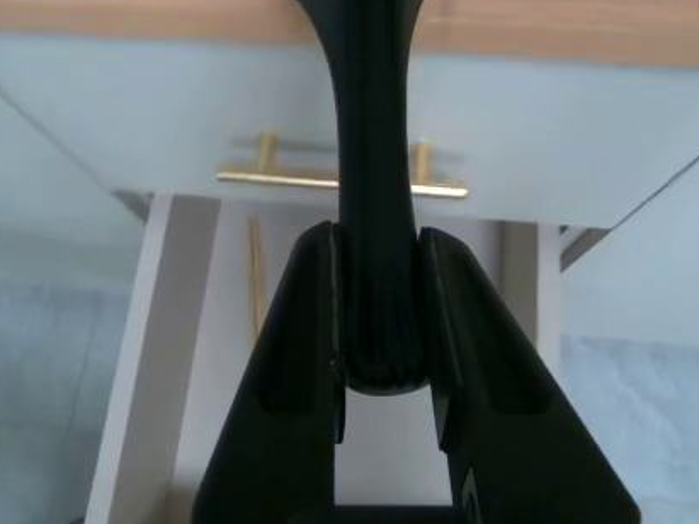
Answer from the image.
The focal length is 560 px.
What is the distance between the camera and point (659, 324) (centimeters)? Roughly is fine. Reply in plain English. Answer: Around 77 cm.
What distance separates point (677, 300) from the camera (centimeters)? Roughly is fine. Reply in plain English. Answer: I'd estimate 66 cm.
Pick the nearer of point (635, 327) and point (109, 85). Reply in plain English. Answer: Point (109, 85) is closer.
Which is nearer to the camera, would you say: point (210, 353) or point (101, 89)? Reply in plain English. Answer: Pretty sure it's point (101, 89).
